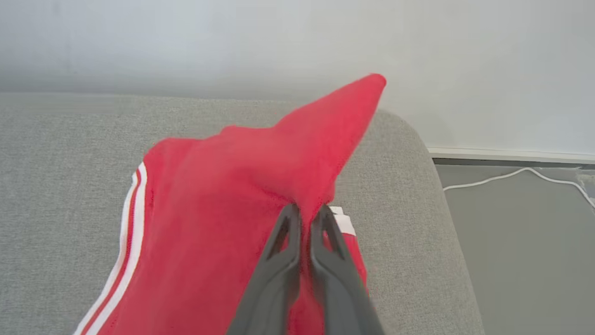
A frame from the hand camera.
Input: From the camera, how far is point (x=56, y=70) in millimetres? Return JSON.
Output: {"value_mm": 425}
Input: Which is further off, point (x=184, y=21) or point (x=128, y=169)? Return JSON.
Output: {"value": "point (x=184, y=21)"}
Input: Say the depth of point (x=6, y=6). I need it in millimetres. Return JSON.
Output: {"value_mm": 341}
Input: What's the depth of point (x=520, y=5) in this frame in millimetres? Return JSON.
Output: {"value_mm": 343}
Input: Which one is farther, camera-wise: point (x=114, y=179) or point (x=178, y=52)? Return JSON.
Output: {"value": "point (x=178, y=52)"}
